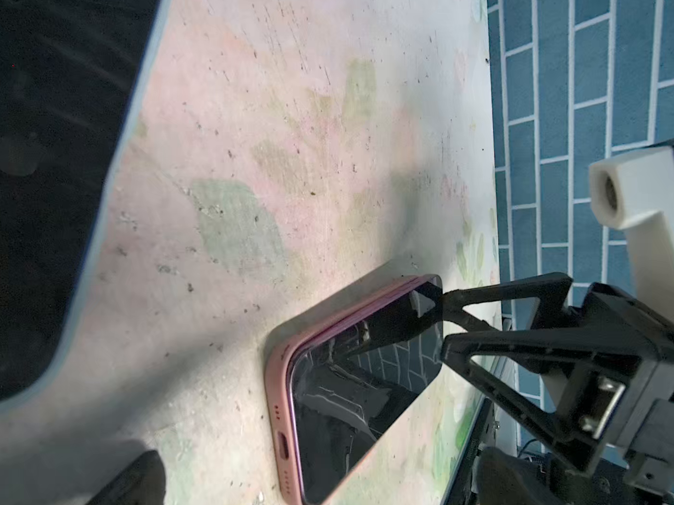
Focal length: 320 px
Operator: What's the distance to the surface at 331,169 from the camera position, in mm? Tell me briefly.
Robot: From the lens, the surface at 331,169 is about 167 millimetres away.
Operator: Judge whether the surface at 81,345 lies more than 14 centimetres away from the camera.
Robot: No
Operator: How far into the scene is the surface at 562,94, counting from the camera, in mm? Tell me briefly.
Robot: Looking through the camera, the surface at 562,94 is about 494 millimetres away.
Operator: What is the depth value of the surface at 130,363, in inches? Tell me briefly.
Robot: In this image, the depth of the surface at 130,363 is roughly 3.4 inches.
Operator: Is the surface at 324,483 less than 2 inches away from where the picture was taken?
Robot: No
